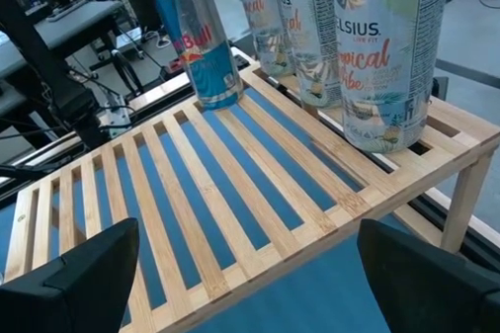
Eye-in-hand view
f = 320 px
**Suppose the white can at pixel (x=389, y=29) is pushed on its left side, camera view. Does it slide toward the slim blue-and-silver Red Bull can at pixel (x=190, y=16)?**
No

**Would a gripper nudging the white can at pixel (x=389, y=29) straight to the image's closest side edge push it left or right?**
Right

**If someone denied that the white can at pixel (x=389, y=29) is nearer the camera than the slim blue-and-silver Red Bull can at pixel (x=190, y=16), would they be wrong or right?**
Wrong

